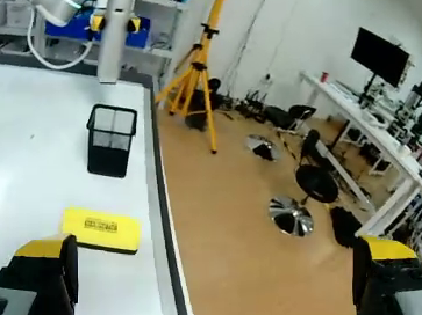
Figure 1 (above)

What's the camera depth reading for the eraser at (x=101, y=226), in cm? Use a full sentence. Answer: The range from the camera to the eraser at (x=101, y=226) is 29.8 centimeters.
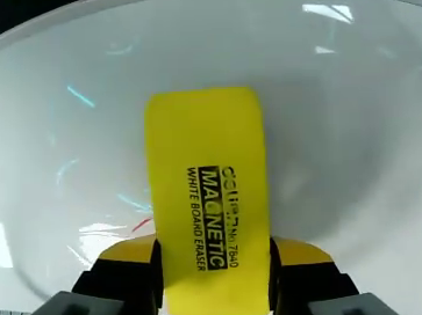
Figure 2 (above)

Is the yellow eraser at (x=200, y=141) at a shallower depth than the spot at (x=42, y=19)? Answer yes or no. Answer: yes
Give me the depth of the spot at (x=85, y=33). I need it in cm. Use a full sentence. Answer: The distance from the camera to the spot at (x=85, y=33) is 12.7 centimeters.
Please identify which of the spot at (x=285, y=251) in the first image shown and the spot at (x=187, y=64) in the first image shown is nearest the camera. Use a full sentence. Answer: Between the spot at (x=285, y=251) in the first image shown and the spot at (x=187, y=64) in the first image shown, the one closer to the camera is the spot at (x=285, y=251) in the first image shown.
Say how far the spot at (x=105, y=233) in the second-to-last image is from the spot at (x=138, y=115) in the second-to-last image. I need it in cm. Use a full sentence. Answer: The spot at (x=138, y=115) in the second-to-last image lies at a distance from the spot at (x=105, y=233) in the second-to-last image of about 35.5 centimeters.
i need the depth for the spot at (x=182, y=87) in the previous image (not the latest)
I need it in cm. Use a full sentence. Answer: In camera coordinates, the spot at (x=182, y=87) in the previous image (not the latest) has a depth of 206.3 centimeters.
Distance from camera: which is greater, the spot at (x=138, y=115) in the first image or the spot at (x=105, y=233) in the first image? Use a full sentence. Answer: When the spot at (x=138, y=115) in the first image and the spot at (x=105, y=233) in the first image are compared by camera distance, the farther is the spot at (x=138, y=115) in the first image.
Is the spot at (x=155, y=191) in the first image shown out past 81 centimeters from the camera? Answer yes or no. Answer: no
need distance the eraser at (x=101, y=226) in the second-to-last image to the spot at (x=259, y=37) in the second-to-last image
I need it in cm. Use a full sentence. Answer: The eraser at (x=101, y=226) in the second-to-last image and the spot at (x=259, y=37) in the second-to-last image sit about 270.0 centimeters from each other.
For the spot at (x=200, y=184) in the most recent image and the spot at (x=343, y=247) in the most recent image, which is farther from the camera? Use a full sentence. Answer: When the spot at (x=200, y=184) in the most recent image and the spot at (x=343, y=247) in the most recent image are compared by camera distance, the farther is the spot at (x=343, y=247) in the most recent image.
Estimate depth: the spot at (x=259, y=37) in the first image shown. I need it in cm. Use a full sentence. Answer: Looking through the camera, the spot at (x=259, y=37) in the first image shown is about 247.6 centimeters away.
